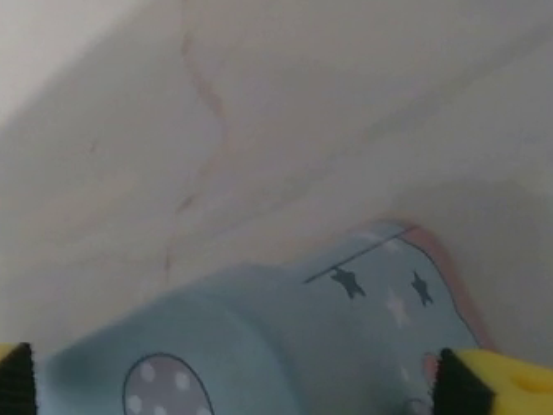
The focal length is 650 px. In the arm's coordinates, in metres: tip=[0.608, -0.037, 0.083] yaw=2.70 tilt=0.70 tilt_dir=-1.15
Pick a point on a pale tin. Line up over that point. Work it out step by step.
Pale tin: pixel (263, 367)
Where the gripper would land: (235, 376)
Gap right in the image ≈ 0.009 m
Gap up in the image ≈ 0.005 m
Image right, in the arm's axes = (cos(yaw), sin(yaw)) = (cos(2.70), sin(2.70)) = (-0.904, 0.427)
Image up, in the arm's axes = (-sin(yaw), cos(yaw)) = (-0.427, -0.904)
Move = gap right · image right + gap up · image up = 0.009 · (-0.904, 0.427) + 0.005 · (-0.427, -0.904) = (-0.010, -0.001) m
Target = tip + move = (0.608, -0.037) + (-0.010, -0.001) = (0.598, -0.038) m
Length of the move = √((-0.010)² + (-0.001)²) = 0.010 m
Lined up before the move (within 0.02 m)? 0.010 < 0.02, so yes
